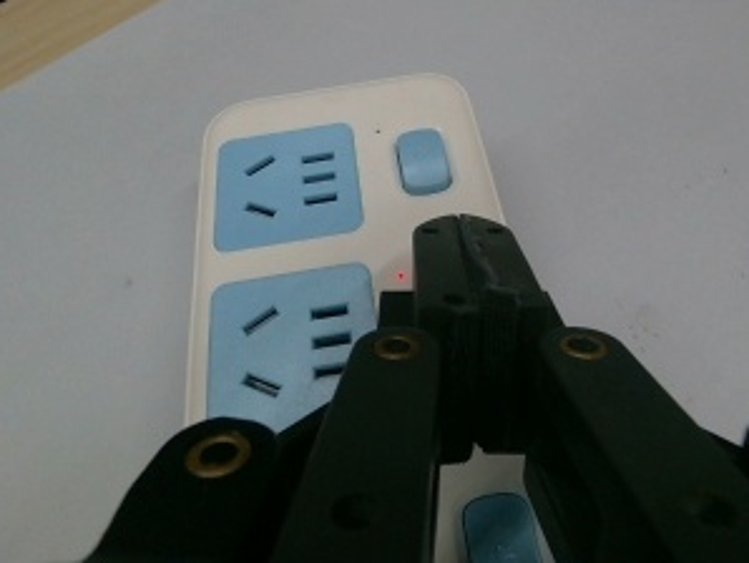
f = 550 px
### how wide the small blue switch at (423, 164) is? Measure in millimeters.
Roughly 12 mm.

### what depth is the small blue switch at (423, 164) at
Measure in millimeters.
Somewhere near 129 mm.

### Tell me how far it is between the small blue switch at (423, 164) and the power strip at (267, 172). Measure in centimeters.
Looks like 3.8 cm.

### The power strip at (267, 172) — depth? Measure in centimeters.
Somewhere near 13.3 cm.

